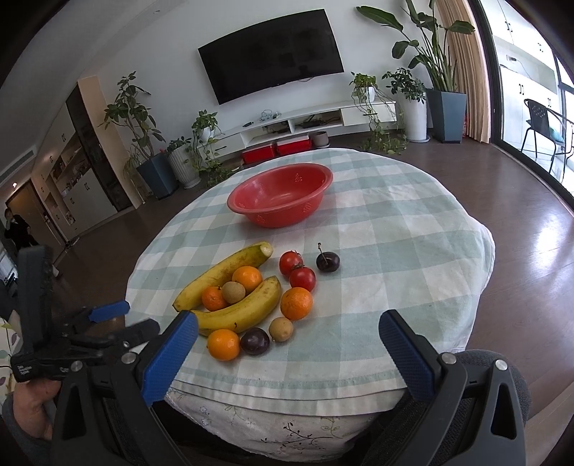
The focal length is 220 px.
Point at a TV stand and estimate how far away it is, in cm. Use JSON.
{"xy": [325, 117], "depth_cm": 191.3}
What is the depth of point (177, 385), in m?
0.197
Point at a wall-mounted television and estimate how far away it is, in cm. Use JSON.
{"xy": [264, 60], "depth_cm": 154.9}
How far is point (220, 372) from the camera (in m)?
0.202
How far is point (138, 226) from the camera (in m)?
2.050
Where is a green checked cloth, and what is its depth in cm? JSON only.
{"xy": [413, 254], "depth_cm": 25.0}
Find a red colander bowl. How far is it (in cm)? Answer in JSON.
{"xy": [278, 198], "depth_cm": 45.5}
